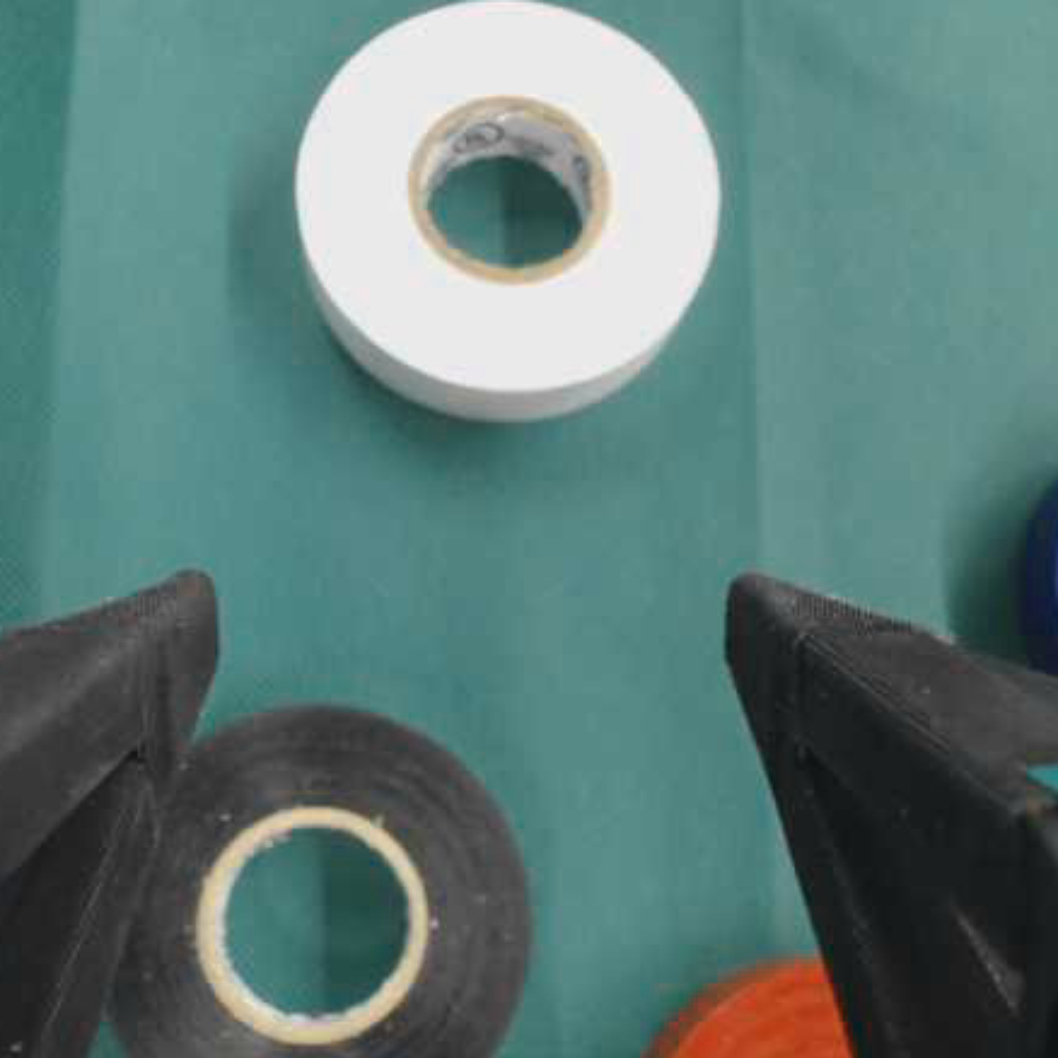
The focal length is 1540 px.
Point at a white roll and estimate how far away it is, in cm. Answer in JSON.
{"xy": [460, 85], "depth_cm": 27.9}
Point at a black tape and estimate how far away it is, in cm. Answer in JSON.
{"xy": [305, 757], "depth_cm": 25.2}
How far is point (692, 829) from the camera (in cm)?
26.9
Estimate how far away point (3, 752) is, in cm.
10.9
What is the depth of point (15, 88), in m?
0.293
